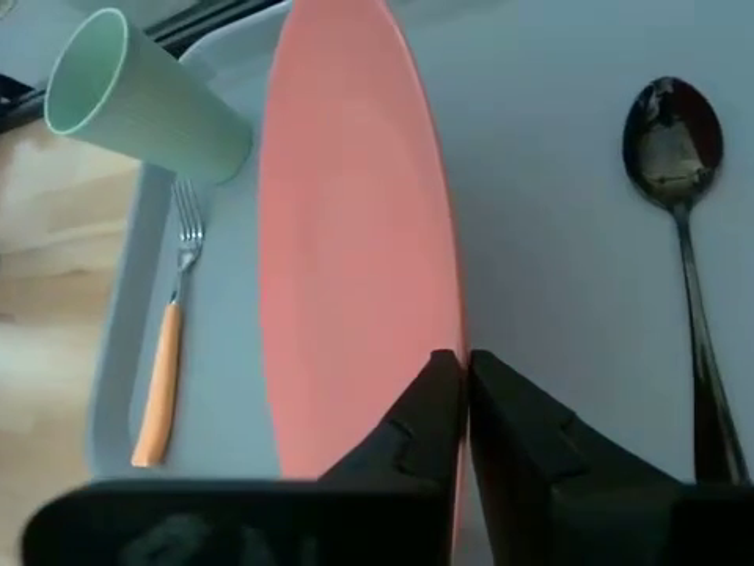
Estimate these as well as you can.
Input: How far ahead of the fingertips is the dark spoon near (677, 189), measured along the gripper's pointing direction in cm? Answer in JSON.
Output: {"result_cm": 11.7}
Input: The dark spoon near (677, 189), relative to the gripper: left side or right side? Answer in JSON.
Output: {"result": "right"}
